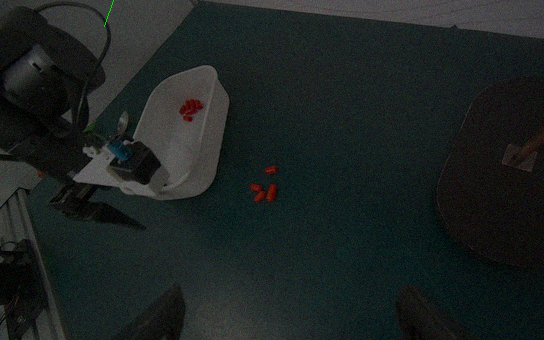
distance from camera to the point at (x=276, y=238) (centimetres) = 31.7
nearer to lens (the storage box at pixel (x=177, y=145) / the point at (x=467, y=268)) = point at (x=467, y=268)
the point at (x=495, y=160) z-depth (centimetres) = 23.8
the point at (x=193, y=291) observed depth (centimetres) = 32.9
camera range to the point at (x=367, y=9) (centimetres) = 45.7
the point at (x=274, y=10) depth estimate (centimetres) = 60.9
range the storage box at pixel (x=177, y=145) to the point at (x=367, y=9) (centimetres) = 47.6
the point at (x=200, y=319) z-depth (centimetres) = 30.6
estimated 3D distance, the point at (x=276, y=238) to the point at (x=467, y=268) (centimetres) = 22.2
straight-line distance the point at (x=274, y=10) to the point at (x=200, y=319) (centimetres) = 67.1
